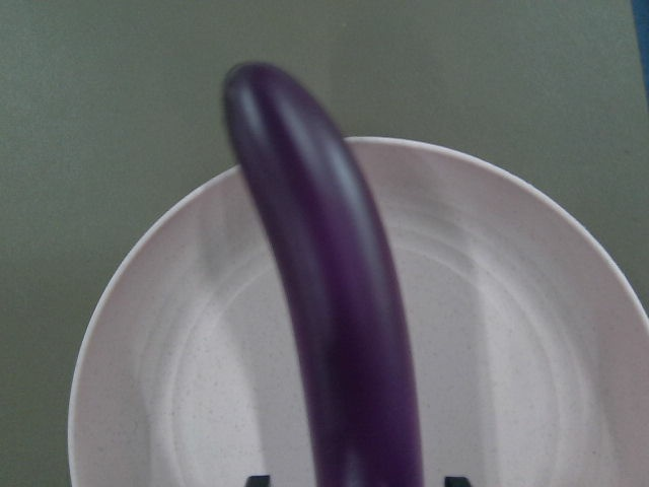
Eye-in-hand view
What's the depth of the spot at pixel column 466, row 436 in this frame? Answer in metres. 0.197
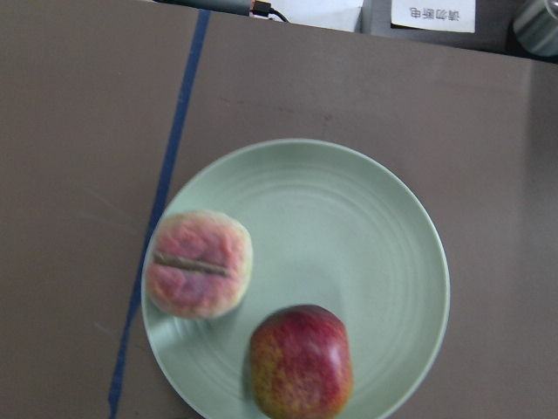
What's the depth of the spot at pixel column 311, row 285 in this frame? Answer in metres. 0.320
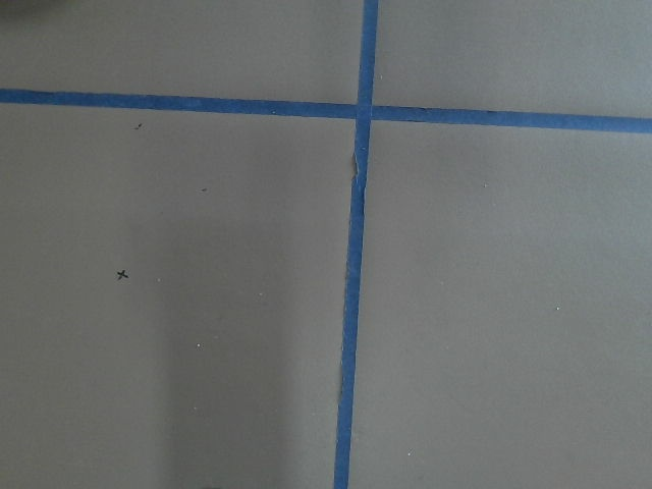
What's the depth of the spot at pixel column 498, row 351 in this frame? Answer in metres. 0.333
